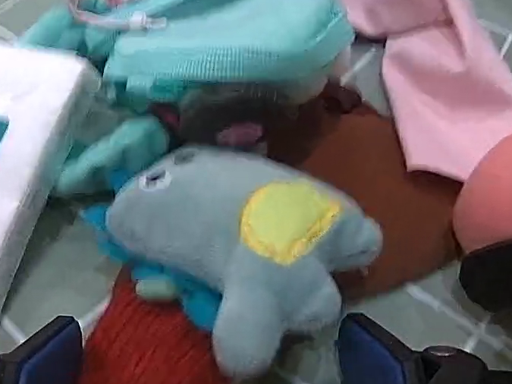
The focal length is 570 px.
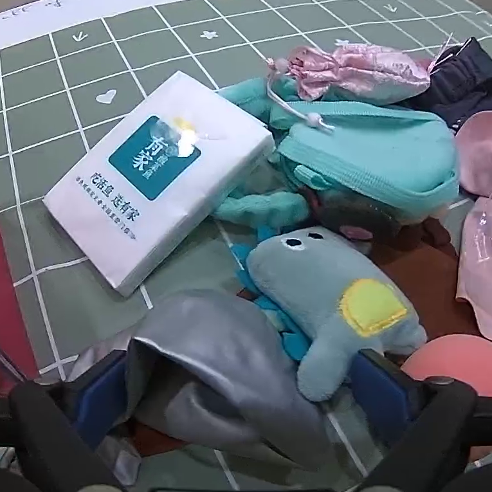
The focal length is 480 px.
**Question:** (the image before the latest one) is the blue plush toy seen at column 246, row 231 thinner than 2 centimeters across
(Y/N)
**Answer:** N

